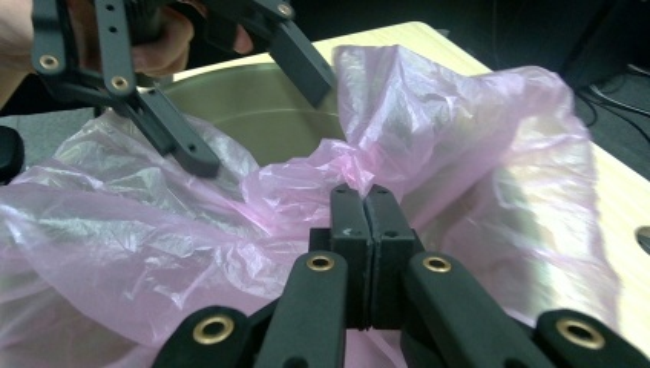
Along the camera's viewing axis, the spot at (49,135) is 122 cm out.
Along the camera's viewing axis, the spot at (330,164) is 13 cm out.
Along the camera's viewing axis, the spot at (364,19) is 113 cm out.
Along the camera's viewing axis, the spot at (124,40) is 13 cm out.
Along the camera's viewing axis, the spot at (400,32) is 64 cm out.
